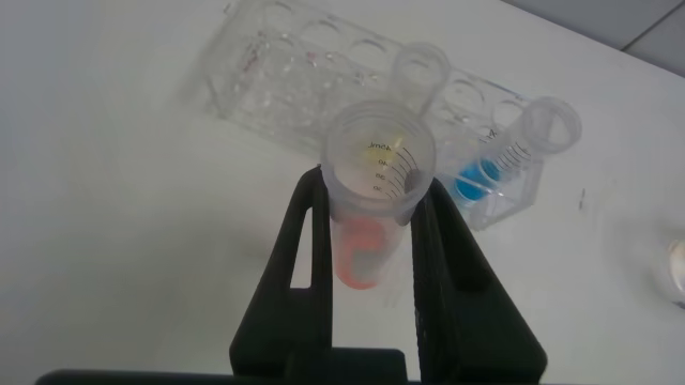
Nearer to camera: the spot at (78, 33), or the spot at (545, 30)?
The spot at (78, 33)
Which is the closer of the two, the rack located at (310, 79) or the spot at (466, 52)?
The rack located at (310, 79)
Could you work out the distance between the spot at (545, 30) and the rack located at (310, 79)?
26.4 centimeters
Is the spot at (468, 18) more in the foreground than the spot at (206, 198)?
Nope
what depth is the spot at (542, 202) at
30.1 centimeters
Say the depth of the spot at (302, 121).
29.6 centimeters
